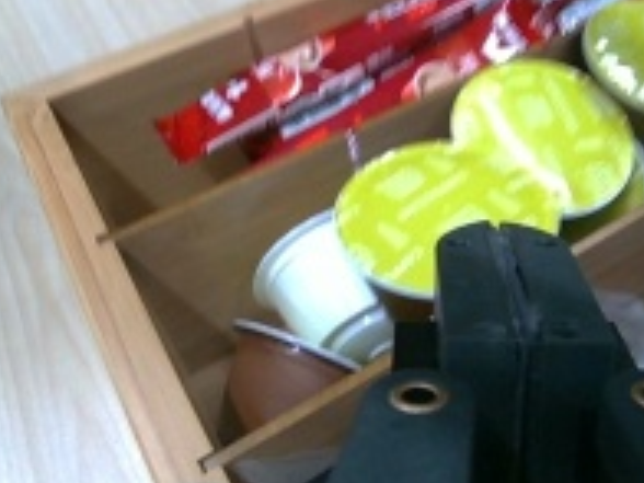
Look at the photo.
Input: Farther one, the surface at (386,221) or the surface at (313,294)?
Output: That would be the surface at (313,294).
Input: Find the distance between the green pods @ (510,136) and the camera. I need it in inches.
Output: Approximately 7.6 in.
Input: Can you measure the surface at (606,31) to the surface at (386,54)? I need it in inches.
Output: Roughly 2.7 in in a straight line.
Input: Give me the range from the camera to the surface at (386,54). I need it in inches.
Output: 8.7 in from the camera.
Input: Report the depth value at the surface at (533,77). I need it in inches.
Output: Depth: 8.0 in.
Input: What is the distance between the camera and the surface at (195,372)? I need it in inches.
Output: I'd say 8.9 in.
